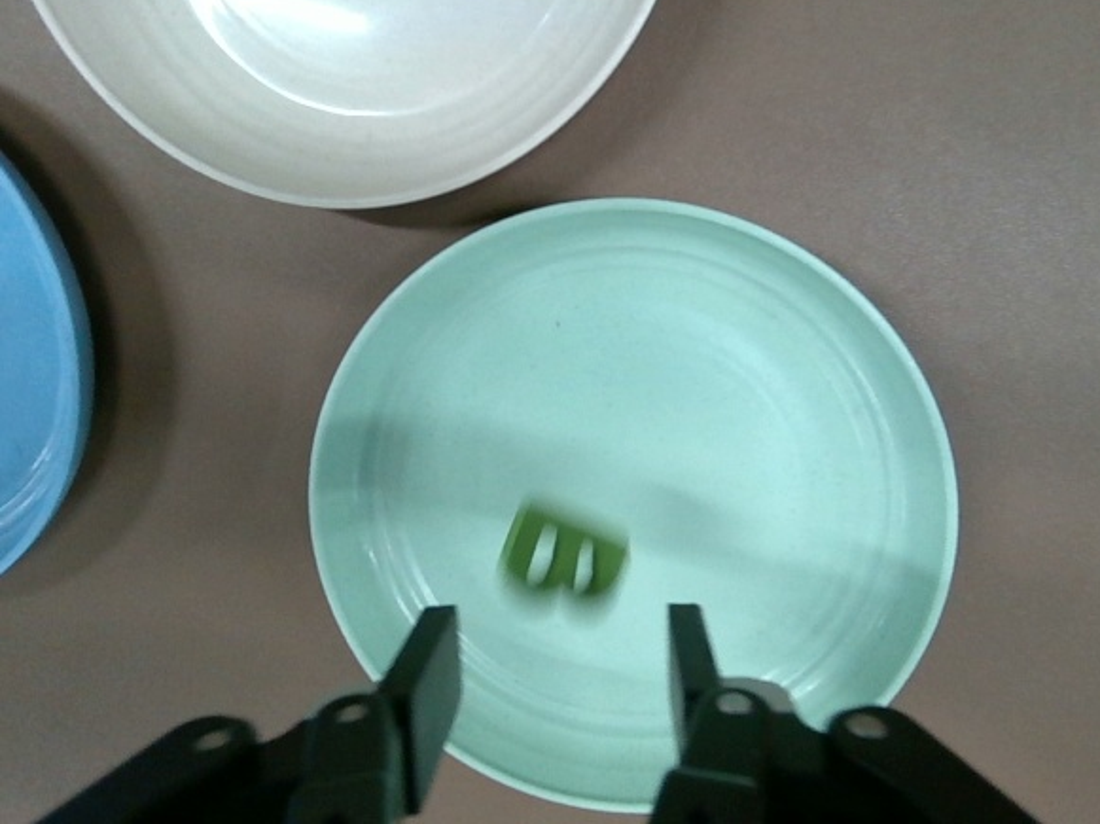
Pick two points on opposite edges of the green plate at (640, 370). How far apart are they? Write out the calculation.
Actual size ≈ 19.7 cm
Edge pixels: (339, 619), (913, 363)
Size in pixels = √((913 − 339)² + (619 − 363)²) = 628 px
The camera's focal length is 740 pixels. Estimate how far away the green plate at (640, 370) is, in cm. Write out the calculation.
Depth = focal length × actual size / size in pixels = 740 × 19.7 / 628 = 23.2 cm
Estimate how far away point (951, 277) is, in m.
0.228
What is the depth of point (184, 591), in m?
0.273
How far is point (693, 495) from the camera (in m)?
0.241
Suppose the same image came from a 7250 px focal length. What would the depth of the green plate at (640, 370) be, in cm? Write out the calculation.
Depth = focal length × actual size / size in pixels = 7250 × 19.7 / 628 = 227.4 cm
